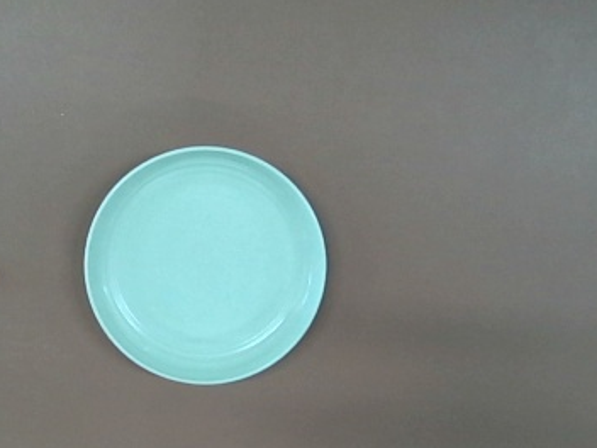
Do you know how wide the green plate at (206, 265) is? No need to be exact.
approx. 201mm

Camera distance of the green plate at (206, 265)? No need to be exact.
approx. 560mm

